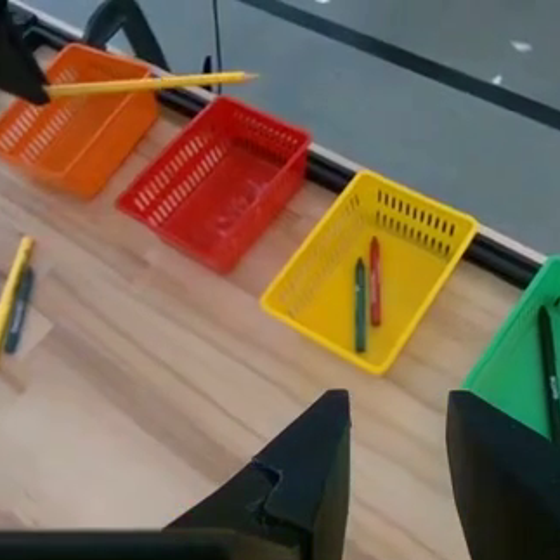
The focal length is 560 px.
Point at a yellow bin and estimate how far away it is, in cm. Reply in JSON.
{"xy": [422, 231], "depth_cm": 49.2}
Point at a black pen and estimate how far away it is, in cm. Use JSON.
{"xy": [553, 401], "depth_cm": 43.0}
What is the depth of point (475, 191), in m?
1.515
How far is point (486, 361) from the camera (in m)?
0.400
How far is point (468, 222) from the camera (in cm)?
45.3
